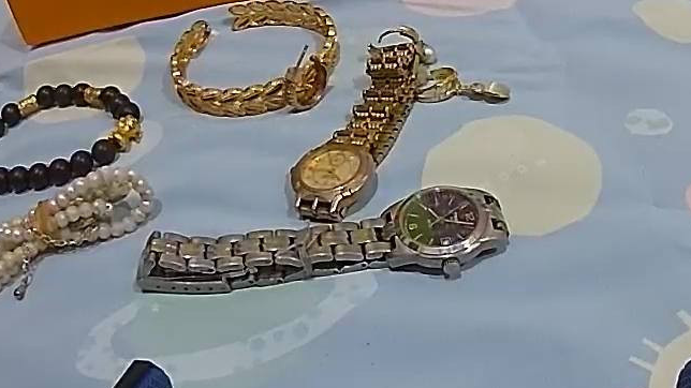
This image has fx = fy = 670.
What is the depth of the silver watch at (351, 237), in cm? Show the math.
True span ≈ 8.9 cm
Opposite edges: (144, 250), (507, 228)
Apparent span = √((507 - 144)² + (250 - 228)²) = 364 px
Depth = focal length × true span / apparent span = 670 × 8.9 / 364 = 16.4 cm
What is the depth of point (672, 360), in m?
0.137
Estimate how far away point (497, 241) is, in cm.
15.8
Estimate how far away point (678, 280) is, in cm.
15.1
